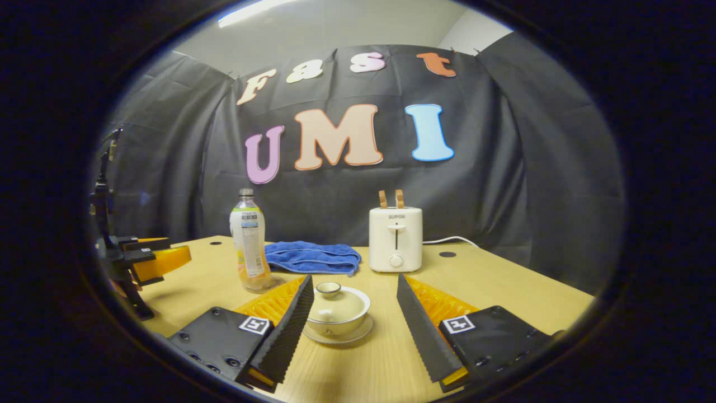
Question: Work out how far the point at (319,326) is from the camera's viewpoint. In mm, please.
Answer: 150 millimetres

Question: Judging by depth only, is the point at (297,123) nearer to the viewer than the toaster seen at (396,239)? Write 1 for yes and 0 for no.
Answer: 0

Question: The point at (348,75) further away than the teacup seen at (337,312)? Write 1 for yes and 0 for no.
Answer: 1

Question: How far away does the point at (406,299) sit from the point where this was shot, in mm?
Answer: 113 millimetres

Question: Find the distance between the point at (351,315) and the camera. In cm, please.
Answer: 16.1 centimetres

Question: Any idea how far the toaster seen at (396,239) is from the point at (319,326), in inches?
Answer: 11.4 inches

